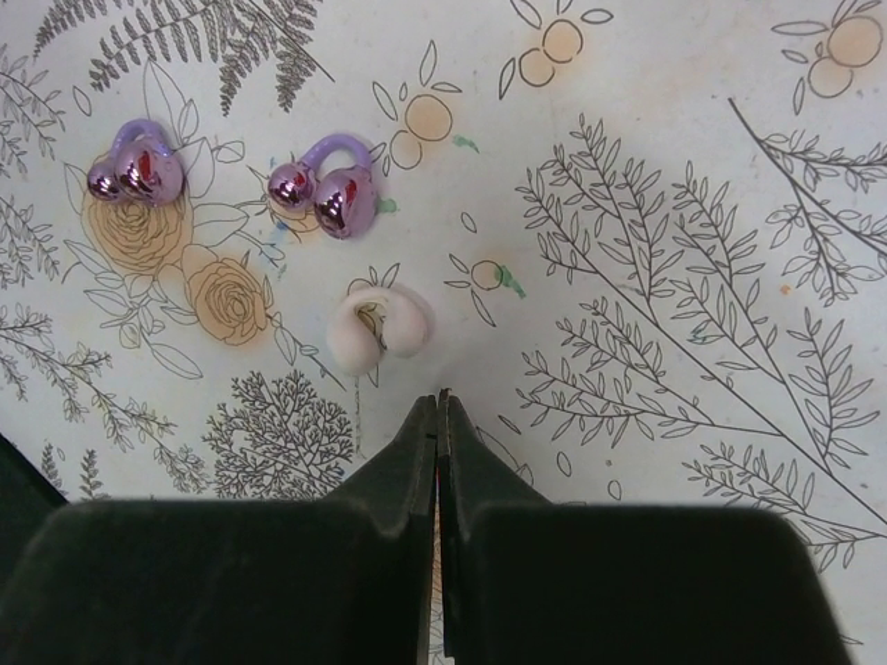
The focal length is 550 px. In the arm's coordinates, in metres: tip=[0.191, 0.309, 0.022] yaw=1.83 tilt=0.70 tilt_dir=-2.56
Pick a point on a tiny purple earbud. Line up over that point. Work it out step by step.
Tiny purple earbud: pixel (343, 197)
Where the gripper would land: (447, 398)
Offset right in the image ≈ -0.021 m
Offset up in the image ≈ 0.056 m
Image right, in the arm's axes = (cos(yaw), sin(yaw)) = (cos(1.83), sin(1.83)) = (-0.256, 0.967)
Image up, in the arm's axes = (-sin(yaw), cos(yaw)) = (-0.967, -0.256)
Move = offset right × image right + offset up × image up = -0.021 × (-0.256, 0.967) + 0.056 × (-0.967, -0.256) = (-0.049, -0.035) m
Target = tip + move = (0.191, 0.309) + (-0.049, -0.035) = (0.142, 0.274) m
Length of the move = √((-0.049)² + (-0.035)²) = 0.060 m
Lined up to begin with (within 0.02 m)? 0.060 ≥ 0.02, so no
